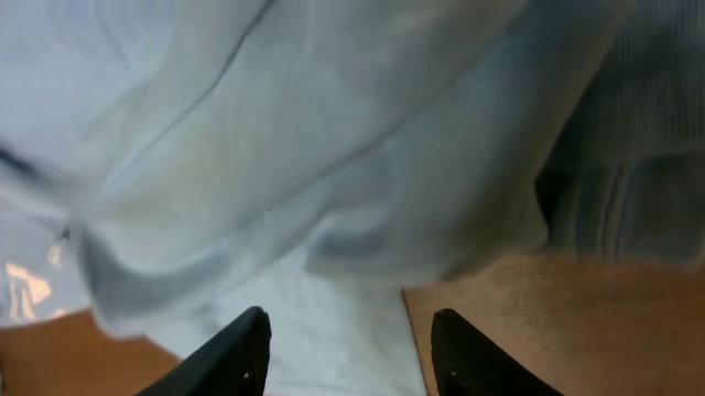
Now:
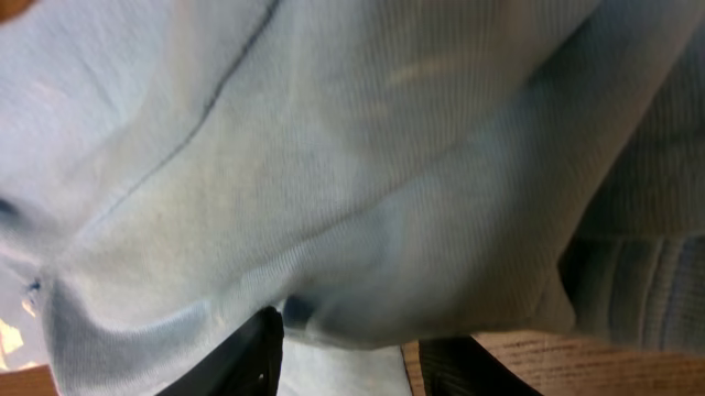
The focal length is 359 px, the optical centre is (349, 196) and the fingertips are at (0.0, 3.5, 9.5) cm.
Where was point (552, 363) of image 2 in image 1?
[529, 279]
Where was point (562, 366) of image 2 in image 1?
[536, 281]
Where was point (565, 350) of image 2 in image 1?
[540, 267]
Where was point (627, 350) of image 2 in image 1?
[589, 260]
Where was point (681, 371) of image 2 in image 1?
[631, 272]
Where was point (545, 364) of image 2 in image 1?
[523, 281]
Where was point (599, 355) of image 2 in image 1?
[567, 263]
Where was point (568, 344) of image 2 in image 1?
[542, 262]
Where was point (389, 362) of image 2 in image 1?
[389, 292]
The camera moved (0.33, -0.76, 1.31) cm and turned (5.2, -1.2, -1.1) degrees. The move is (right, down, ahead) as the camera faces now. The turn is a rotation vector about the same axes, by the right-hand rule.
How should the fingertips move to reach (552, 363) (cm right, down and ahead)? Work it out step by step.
Same point in image 1: (529, 279)
Lens distortion: small
With the camera's turn undone = (529, 279) rotated by (-5.2, 1.2, 1.1) degrees = (541, 319)
Parallax in y = 319 - 363 = -44 px
Pixels from centre = 319 - 196 = 123 px
Depth = (focal length * move down - pixels from centre * move ahead) / parallax = (359 * (-0.76) - 123 * 1.31) / (-44) = (-272.84 - 161.13) / (-44) = -433.97 / (-44) = 9.9 cm
Right of the camera ~ 5.7 cm
Down from the camera ~ 4.7 cm
From the fingertips = (right, down, depth) - fingertips = (5.7, 4.7, 9.9) - (0.0, 3.5, 9.5) = (5.7, 1.2, 0.4) cm
Between the fingers? no
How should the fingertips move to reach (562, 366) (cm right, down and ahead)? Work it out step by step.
Same point in image 1: (536, 281)
Lens distortion: small
With the camera's turn undone = (536, 281) rotated by (-5.2, 1.2, 1.1) degrees = (549, 321)
Parallax in y = 321 - 366 = -45 px
Pixels from centre = 321 - 196 = 125 px
Depth = (focal length * move down - pixels from centre * move ahead) / parallax = (359 * (-0.76) - 125 * 1.31) / (-45) = (-272.84 - 163.75) / (-45) = -436.59 / (-45) = 9.7 cm
Right of the camera = (x - centre x) * depth / focal length = (562 - 349) * 9.7 / 359 = 5.8 cm
Down from the camera = (y - centre y) * depth / focal length = (366 - 196) * 9.7 / 359 = 4.6 cm
From the fingertips = (right, down, depth) - fingertips = (5.8, 4.6, 9.7) - (0.0, 3.5, 9.5) = (5.8, 1.1, 0.2) cm
Between the fingers? no
